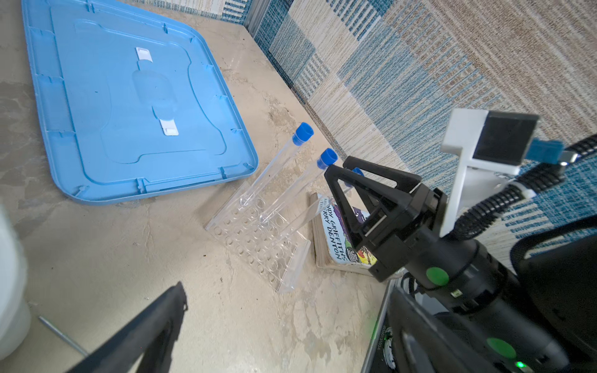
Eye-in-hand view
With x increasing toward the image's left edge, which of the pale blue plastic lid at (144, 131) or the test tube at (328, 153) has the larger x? The pale blue plastic lid.
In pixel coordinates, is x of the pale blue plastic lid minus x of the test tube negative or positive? Negative.
